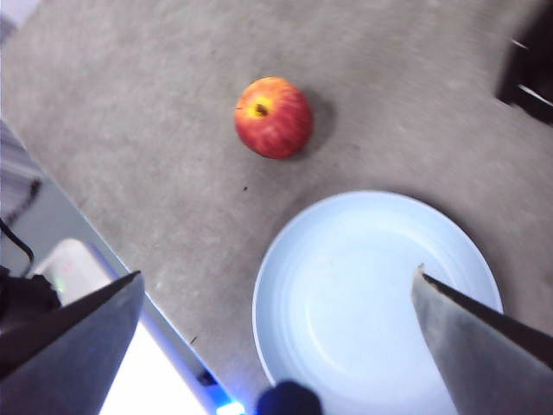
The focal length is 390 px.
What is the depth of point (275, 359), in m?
0.333
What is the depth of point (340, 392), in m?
0.324
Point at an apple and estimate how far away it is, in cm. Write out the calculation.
Location: (274, 117)
Edges: (241, 96), (307, 141)
Apparent size = √((307 - 241)² + (141 - 96)²) = 80 px
Actual size ≈ 7.4 cm
Distance from the camera = focal length · actual size / apparent size = 390 · 7.4 / 80 = 36.1 cm
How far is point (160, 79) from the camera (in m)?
0.476
